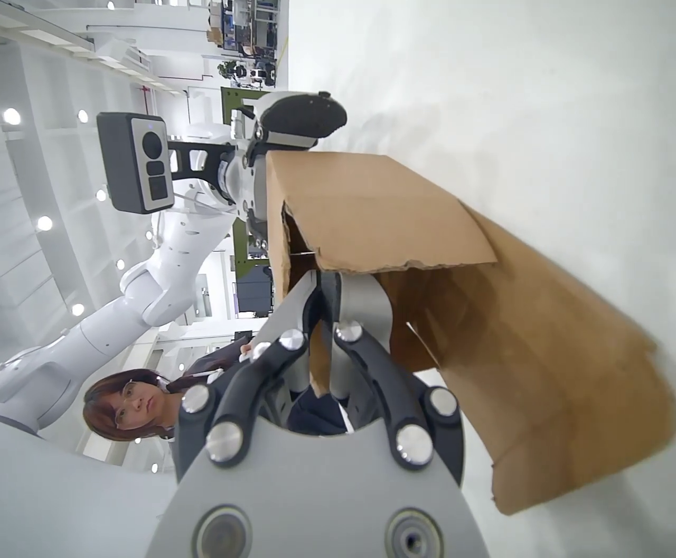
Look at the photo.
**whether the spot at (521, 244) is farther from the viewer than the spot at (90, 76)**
nope

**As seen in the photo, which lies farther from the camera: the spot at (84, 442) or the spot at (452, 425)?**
spot at (84, 442)

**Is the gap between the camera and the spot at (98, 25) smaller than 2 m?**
nope

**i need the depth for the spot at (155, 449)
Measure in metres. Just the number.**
3.64

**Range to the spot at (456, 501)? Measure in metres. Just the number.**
0.05

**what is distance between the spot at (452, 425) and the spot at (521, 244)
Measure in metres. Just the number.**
0.06

